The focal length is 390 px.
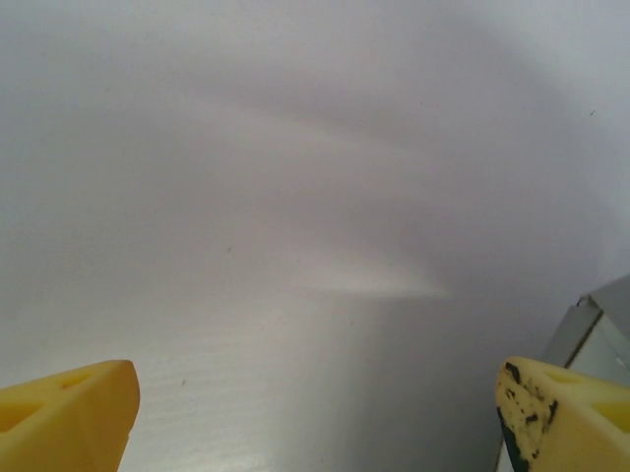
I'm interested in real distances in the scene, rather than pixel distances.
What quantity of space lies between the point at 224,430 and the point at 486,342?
14.6cm

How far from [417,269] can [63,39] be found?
0.167m

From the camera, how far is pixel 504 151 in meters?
0.229

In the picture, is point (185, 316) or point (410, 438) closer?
point (185, 316)

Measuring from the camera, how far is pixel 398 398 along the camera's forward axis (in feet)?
0.579

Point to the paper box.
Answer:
[609,321]

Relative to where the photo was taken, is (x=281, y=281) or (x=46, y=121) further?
(x=281, y=281)

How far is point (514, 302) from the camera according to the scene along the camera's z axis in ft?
0.731

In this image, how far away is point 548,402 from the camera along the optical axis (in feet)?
0.239

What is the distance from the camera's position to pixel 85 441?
7.1cm

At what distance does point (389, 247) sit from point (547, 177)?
0.143m

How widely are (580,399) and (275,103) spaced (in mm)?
137

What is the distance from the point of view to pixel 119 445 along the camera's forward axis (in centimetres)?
8.3

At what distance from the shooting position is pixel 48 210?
11.7 centimetres

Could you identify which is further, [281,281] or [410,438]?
[410,438]

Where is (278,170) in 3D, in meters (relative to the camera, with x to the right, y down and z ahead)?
(-0.013, -0.026, 0.155)

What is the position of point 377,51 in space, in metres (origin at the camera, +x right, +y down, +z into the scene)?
(0.032, -0.089, 0.186)

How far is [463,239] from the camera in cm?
20.6
